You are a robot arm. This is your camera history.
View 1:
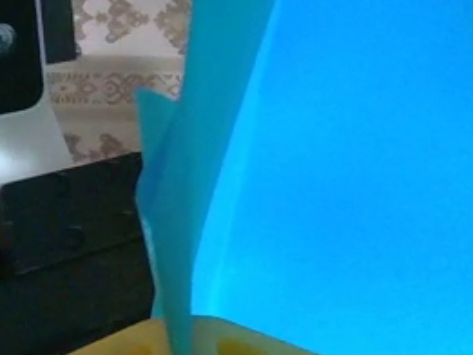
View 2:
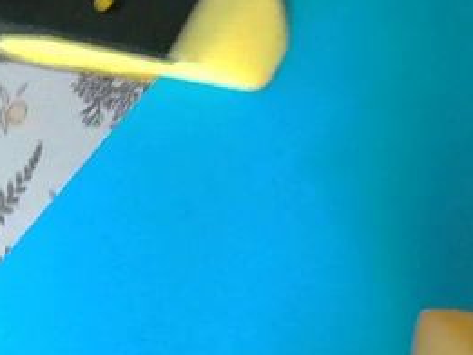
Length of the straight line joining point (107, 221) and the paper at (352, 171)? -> 0.060 meters
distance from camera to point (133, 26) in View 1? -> 0.668 meters
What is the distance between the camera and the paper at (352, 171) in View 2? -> 0.175 meters
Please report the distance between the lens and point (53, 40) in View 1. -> 0.198 meters
